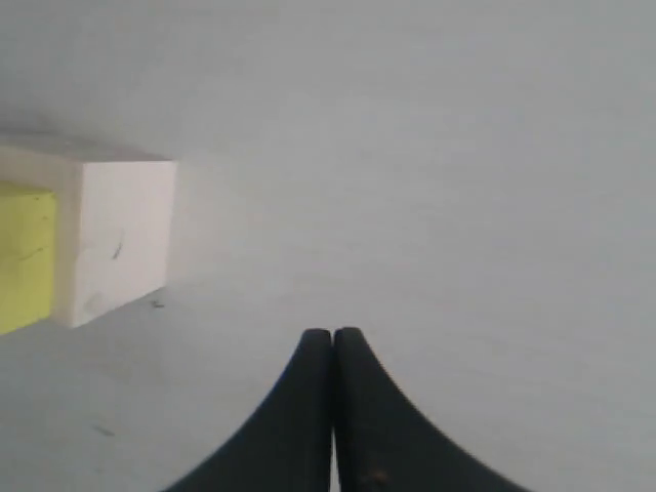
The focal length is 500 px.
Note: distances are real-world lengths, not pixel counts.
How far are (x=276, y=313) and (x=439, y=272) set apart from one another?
0.098 meters

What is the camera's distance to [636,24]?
0.780 ft

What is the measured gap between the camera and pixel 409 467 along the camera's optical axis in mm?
66

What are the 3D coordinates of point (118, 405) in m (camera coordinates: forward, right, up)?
(0.341, -0.139, -0.120)

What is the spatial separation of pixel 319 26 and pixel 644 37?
157mm

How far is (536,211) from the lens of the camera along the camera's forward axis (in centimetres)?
25.5

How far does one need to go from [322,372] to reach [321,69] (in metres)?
0.213

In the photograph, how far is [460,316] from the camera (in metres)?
0.270

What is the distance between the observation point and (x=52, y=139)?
11.50 inches

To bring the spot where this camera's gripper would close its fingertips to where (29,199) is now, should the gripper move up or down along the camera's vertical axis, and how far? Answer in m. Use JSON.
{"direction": "up", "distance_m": 0.045}

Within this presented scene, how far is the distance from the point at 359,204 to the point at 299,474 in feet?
0.719

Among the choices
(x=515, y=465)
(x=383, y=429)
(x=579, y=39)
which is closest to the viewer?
(x=383, y=429)

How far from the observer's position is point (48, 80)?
1.043 ft

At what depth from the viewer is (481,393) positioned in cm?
27.1

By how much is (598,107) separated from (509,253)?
8.1 centimetres

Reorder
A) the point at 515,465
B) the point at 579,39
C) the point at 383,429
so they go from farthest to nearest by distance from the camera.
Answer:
the point at 515,465, the point at 579,39, the point at 383,429

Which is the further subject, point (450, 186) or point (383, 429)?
point (450, 186)

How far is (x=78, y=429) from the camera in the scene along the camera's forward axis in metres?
0.354

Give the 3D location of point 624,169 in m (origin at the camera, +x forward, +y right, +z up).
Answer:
(0.243, 0.142, 0.027)

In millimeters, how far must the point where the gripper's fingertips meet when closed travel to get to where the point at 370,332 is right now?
168

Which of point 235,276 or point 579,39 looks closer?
point 579,39

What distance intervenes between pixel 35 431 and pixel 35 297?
19.6 centimetres

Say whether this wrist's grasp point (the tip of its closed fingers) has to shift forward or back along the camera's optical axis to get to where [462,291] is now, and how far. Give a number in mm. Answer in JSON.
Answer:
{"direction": "forward", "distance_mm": 148}

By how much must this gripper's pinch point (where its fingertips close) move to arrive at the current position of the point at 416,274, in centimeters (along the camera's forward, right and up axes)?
(15.3, 4.7, 0.8)

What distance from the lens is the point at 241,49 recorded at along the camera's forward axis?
11.24 inches

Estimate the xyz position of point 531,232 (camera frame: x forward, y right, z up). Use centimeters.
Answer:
(25.6, 10.3, -0.3)

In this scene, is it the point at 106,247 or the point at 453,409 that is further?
the point at 453,409
